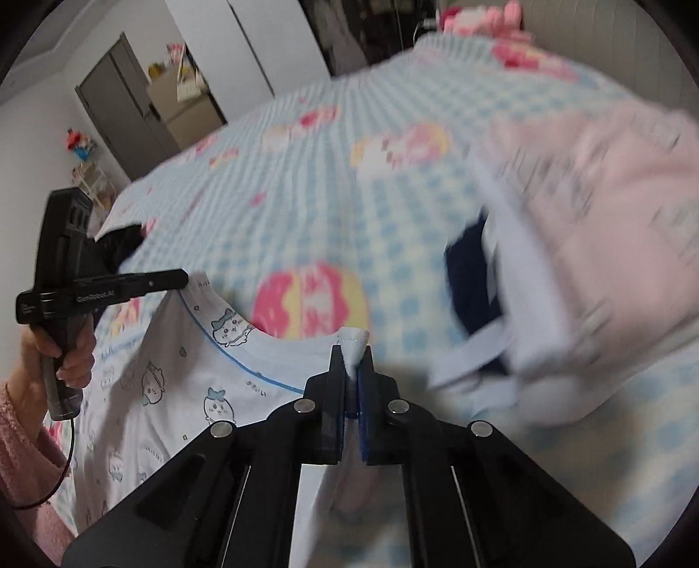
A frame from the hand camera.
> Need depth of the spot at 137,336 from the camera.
28.3 centimeters
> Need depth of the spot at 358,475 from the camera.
12.5 centimeters
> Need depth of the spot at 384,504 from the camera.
11.3 centimeters
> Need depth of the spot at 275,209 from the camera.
35.0 centimeters
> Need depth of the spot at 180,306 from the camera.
21.2 centimeters
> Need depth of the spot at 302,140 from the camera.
49.9 centimeters
